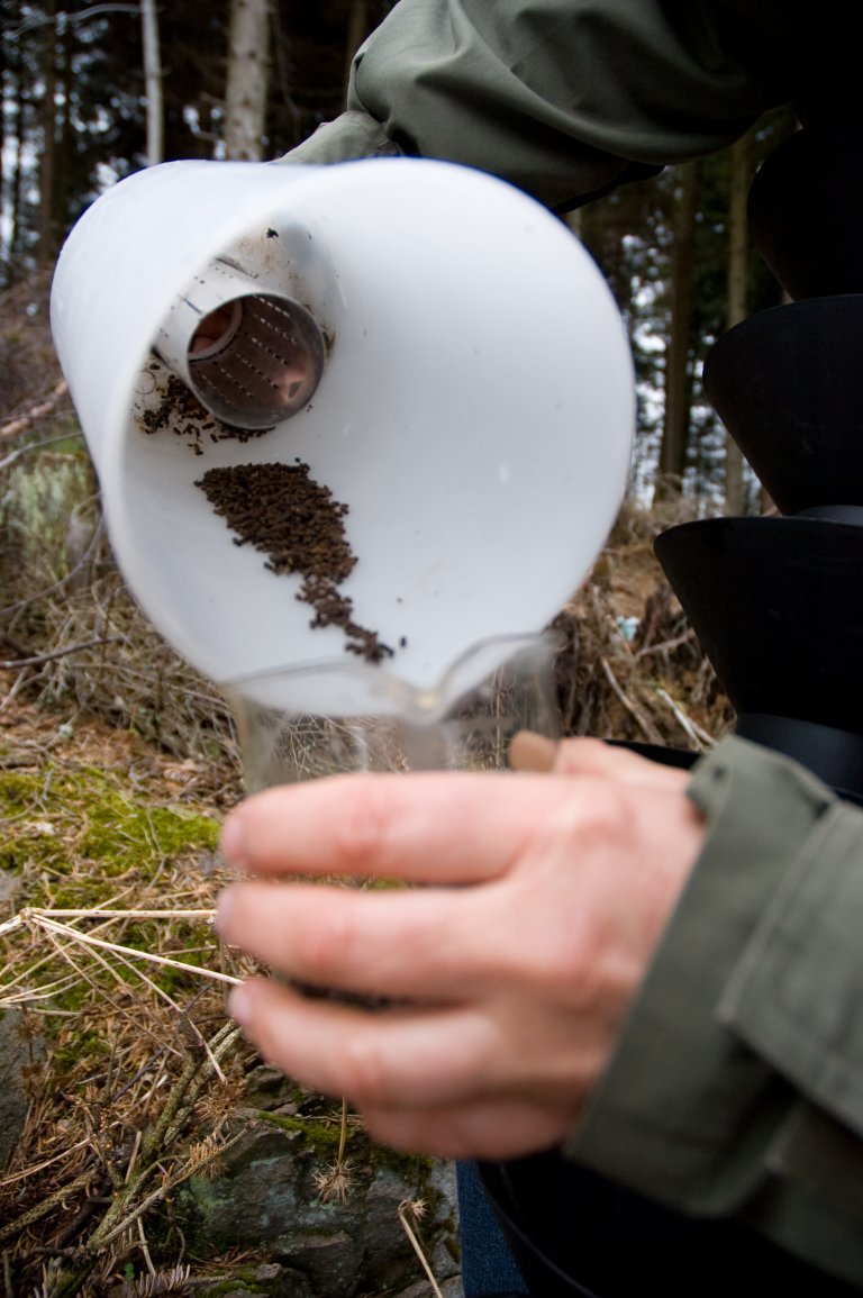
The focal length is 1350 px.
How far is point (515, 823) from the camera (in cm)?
35.4
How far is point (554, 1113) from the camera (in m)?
0.36
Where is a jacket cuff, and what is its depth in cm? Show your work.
Pixel: (679, 1029)
Edge pixels: (663, 1197), (764, 750)
Size in the image = √((764 − 663)² + (1197 − 750)²) = 458 px
Actual size ≈ 12.0 cm
Distance from the camera = focal length × actual size ÷ size in the image = 1350 × 12.0 ÷ 458 = 35.4 cm
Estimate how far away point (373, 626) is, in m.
0.52
